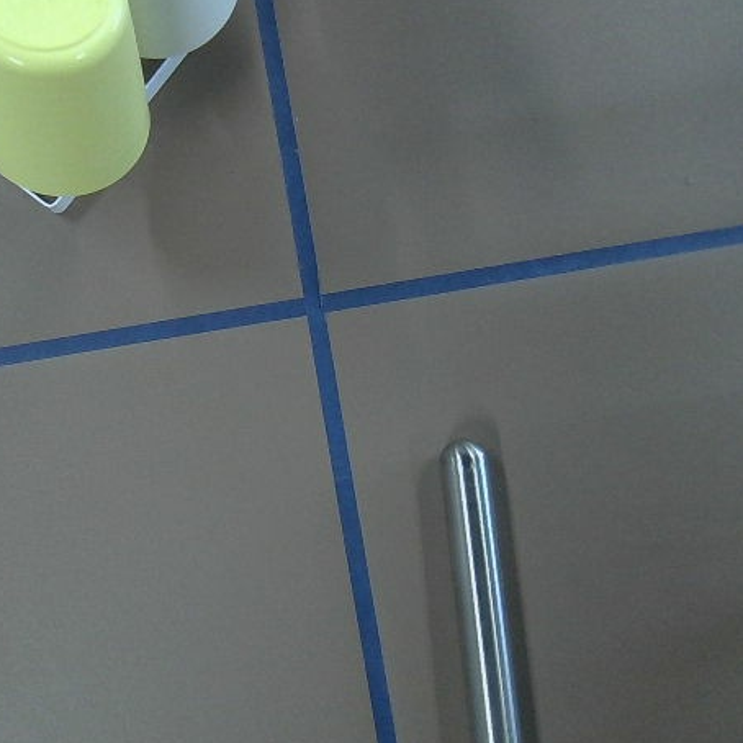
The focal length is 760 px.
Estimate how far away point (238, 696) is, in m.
0.397
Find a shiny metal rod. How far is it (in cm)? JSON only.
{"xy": [496, 715], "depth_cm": 37.5}
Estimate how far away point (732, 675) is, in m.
0.388
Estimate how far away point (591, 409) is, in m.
0.396
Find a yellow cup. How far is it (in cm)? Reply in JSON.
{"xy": [53, 66], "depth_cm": 25.6}
